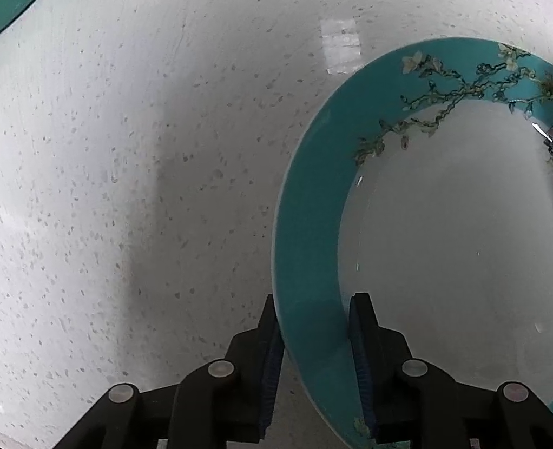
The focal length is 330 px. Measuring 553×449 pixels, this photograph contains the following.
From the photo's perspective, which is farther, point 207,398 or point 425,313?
point 425,313

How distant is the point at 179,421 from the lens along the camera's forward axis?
0.193 feet

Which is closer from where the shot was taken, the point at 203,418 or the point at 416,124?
the point at 203,418

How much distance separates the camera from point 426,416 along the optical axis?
0.057 meters

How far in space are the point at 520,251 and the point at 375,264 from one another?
0.238 ft

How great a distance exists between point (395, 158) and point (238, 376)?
110 millimetres

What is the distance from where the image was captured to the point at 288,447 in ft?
0.415

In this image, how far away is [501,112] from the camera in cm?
13.9

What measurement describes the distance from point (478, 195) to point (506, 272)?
3.9 cm

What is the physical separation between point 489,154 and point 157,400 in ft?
0.548

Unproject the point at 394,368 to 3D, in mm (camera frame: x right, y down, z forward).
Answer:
(29, 37, 76)

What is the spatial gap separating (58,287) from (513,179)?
23.5 centimetres

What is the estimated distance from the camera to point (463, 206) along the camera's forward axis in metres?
0.134

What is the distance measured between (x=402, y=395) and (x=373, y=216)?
0.082 m

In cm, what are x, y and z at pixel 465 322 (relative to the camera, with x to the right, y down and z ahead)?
(8.1, 4.3, 12.4)

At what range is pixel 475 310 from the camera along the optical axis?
124 mm

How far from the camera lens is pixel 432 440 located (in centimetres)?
5.0

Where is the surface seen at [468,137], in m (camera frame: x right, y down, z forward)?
(0.091, -0.042, 0.139)

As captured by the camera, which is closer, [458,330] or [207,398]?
[207,398]

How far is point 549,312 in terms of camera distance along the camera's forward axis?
0.116 metres

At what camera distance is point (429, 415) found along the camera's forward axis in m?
0.057
